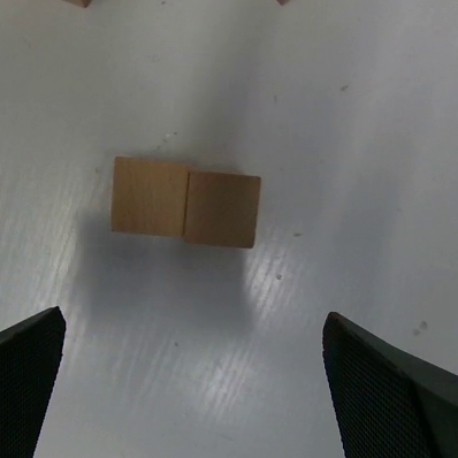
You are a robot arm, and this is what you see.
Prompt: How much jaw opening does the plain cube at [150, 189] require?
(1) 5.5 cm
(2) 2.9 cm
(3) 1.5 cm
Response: 2

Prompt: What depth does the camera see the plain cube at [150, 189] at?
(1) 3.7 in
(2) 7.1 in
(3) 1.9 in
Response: 2

